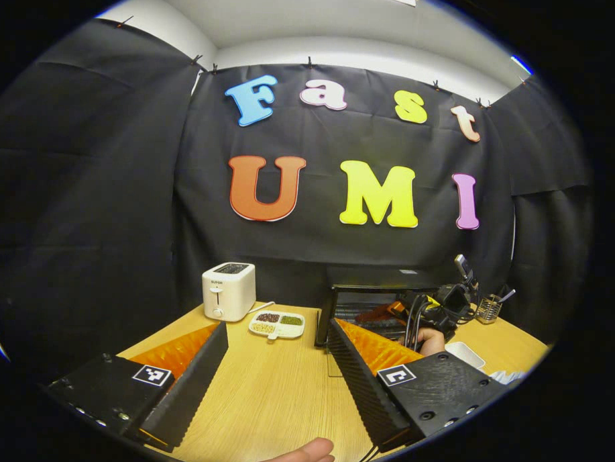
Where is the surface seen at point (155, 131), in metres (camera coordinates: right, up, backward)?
(-0.533, 0.419, -0.551)

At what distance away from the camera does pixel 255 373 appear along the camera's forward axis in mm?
319

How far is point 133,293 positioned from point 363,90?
1.377m

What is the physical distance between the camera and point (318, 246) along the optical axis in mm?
785

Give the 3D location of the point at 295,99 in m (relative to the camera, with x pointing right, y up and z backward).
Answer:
(-0.033, 0.674, -0.802)

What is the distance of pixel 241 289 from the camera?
53.3 cm

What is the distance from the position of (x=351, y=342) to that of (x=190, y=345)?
92 millimetres

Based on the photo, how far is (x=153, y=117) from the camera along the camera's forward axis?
525mm

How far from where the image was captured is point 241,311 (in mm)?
533

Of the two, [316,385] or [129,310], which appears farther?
[129,310]

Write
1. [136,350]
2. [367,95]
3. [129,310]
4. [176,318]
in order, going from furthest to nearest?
[367,95] → [176,318] → [129,310] → [136,350]

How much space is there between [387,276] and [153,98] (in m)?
1.041

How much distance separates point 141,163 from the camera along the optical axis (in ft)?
1.727

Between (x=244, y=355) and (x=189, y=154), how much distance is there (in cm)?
81.0

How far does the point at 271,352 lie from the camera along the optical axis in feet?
1.337

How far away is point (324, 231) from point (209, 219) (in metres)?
0.444

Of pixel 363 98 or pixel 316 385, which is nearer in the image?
pixel 316 385

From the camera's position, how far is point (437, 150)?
0.768m

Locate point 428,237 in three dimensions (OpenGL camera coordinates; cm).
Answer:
(49.2, -2.8, -77.1)

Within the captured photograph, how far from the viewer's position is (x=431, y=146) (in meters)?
0.780

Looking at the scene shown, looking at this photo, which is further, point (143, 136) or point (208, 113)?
point (208, 113)

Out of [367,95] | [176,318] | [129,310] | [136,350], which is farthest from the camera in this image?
[367,95]

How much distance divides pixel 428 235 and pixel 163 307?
109.8 cm
